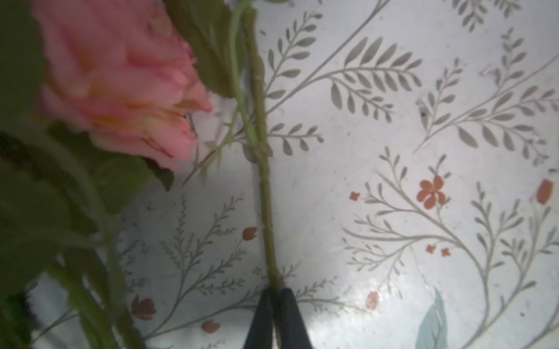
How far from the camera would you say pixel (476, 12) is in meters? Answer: 0.089 metres
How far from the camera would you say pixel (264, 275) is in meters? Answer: 0.096 metres
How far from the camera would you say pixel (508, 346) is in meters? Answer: 0.099 metres
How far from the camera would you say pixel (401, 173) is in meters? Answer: 0.094 metres
